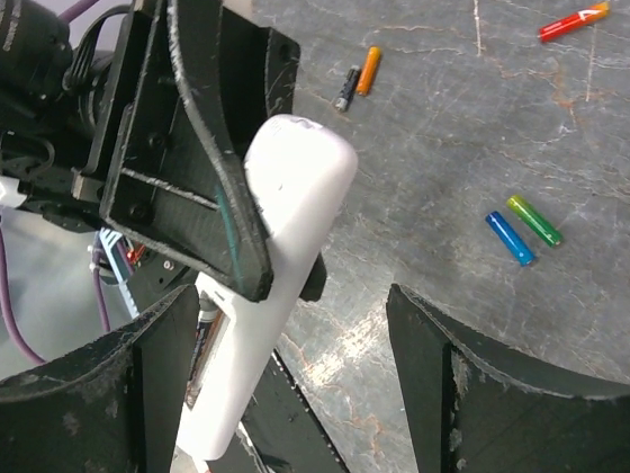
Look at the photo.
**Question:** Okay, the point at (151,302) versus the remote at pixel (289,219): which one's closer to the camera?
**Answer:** When the point at (151,302) and the remote at pixel (289,219) are compared by distance to the camera, the closer is the remote at pixel (289,219).

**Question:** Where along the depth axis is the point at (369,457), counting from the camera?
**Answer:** The point at (369,457) appears at a camera distance of 32.9 centimetres.

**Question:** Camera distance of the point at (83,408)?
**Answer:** The point at (83,408) lies at roughly 6.7 centimetres from the camera.

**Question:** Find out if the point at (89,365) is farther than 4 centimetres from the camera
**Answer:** yep

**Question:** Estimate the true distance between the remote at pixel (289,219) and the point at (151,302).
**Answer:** The remote at pixel (289,219) and the point at (151,302) sit about 36.9 centimetres from each other.

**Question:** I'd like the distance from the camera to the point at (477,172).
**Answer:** The point at (477,172) appears at a camera distance of 33.8 centimetres.

